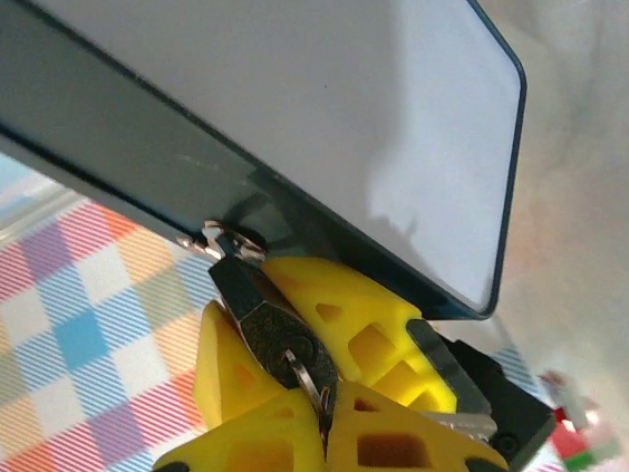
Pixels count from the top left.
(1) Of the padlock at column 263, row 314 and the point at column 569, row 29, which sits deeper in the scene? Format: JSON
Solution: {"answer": "point at column 569, row 29"}
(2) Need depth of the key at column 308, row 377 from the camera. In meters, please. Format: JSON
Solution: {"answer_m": 0.087}
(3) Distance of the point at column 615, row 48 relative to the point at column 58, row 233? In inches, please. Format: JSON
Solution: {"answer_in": 32.8}
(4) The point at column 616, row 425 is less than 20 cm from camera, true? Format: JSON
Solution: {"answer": false}
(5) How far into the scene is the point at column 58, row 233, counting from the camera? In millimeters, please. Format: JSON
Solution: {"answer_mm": 772}
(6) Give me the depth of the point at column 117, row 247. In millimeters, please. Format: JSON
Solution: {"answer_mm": 757}
